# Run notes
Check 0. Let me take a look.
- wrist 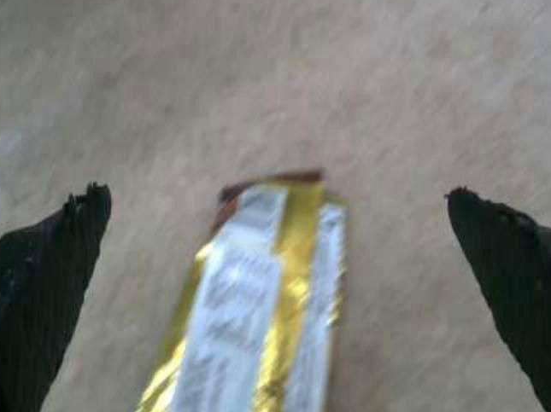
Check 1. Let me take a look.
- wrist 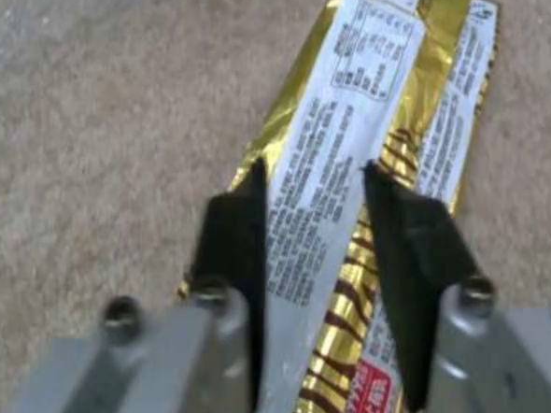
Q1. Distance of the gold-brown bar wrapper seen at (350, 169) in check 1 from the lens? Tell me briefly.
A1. 0.157 meters, roughly.

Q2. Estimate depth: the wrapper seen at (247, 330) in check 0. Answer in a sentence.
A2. The wrapper seen at (247, 330) in check 0 sits about 0.171 meters away.

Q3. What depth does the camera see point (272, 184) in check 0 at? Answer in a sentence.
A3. The depth is 0.213 meters.

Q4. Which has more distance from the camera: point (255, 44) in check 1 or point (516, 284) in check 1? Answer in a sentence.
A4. The more distant is point (255, 44) in check 1.

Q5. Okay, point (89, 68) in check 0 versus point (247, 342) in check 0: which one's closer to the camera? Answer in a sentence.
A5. That would be point (247, 342) in check 0.

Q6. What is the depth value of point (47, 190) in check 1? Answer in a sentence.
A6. I'd estimate 0.183 meters.

